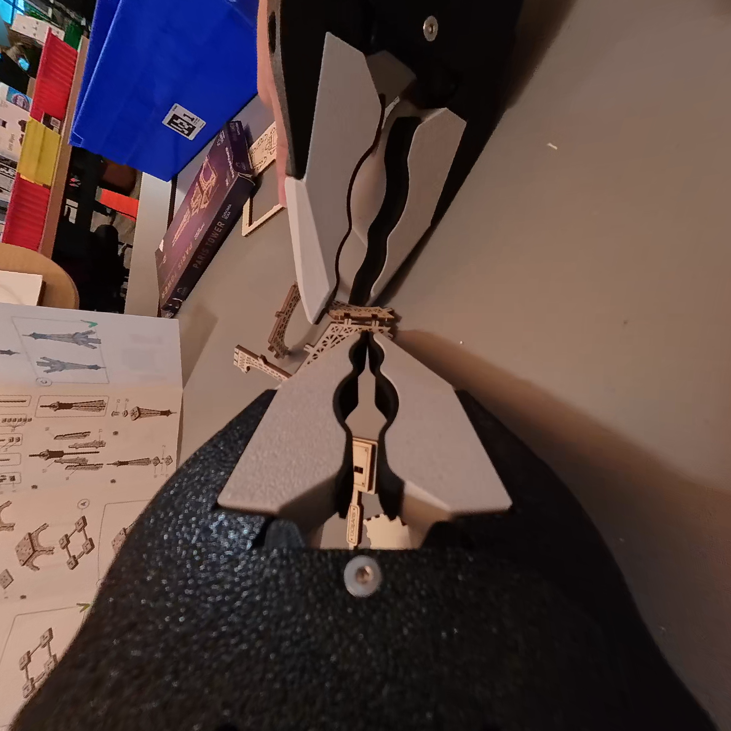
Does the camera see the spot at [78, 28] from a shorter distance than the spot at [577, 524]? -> No.
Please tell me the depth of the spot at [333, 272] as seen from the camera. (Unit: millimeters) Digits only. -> 135
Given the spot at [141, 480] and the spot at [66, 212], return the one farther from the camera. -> spot at [66, 212]
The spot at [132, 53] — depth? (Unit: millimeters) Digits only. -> 259
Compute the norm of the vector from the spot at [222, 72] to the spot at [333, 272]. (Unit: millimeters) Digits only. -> 285
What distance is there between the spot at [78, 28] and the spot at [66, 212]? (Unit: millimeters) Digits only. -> 2729
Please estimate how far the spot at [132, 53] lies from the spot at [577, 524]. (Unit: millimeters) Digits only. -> 427
